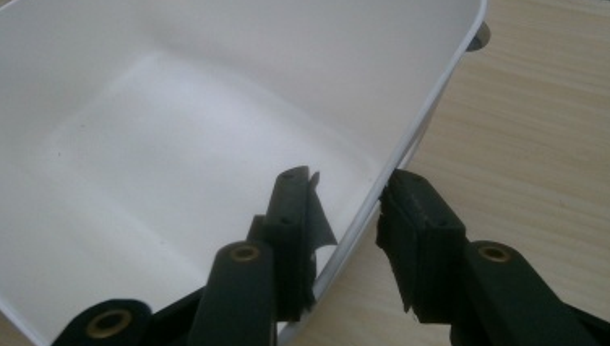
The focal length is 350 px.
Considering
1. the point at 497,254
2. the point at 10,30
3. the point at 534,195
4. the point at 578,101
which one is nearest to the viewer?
the point at 497,254

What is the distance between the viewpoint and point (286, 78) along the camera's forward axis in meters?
0.251

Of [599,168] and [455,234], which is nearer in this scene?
[455,234]

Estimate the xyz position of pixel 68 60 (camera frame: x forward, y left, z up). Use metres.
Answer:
(0.247, 0.163, 0.077)

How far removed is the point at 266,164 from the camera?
252 millimetres

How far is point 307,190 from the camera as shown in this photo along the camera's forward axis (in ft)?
0.302

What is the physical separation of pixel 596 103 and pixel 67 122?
0.407m

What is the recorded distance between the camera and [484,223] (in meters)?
0.237

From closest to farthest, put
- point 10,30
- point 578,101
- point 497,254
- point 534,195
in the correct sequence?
point 497,254 < point 10,30 < point 534,195 < point 578,101

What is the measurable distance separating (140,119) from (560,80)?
0.338 m

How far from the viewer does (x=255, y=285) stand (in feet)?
0.203

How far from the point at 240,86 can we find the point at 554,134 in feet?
0.798

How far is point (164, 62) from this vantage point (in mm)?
286

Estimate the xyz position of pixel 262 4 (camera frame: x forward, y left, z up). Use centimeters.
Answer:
(22.3, 2.7, 10.7)

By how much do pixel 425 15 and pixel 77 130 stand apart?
250 mm

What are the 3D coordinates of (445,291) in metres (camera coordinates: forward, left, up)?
(0.074, -0.030, -0.025)

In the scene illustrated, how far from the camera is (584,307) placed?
0.687ft

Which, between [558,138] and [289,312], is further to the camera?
[558,138]

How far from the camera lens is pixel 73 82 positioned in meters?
0.255

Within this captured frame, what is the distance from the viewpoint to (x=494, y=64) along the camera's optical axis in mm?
295

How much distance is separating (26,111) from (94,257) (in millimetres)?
112

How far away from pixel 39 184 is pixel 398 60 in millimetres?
242

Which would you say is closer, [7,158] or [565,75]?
[7,158]
